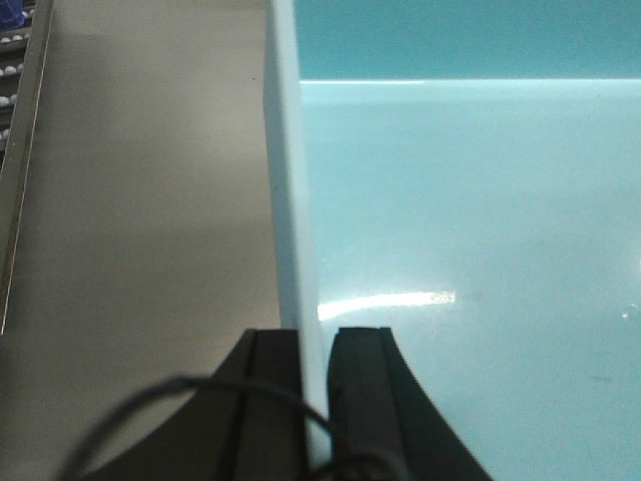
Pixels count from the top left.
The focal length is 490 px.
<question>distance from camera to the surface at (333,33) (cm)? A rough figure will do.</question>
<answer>Approximately 20 cm.</answer>
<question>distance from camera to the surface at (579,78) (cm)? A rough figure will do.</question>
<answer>Approximately 24 cm.</answer>
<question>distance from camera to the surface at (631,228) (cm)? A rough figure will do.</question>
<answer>Approximately 22 cm.</answer>
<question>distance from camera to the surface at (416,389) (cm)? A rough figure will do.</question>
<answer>Approximately 9 cm.</answer>
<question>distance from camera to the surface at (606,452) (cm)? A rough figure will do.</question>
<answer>Approximately 18 cm.</answer>
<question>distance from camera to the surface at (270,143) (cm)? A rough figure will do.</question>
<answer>Approximately 15 cm.</answer>
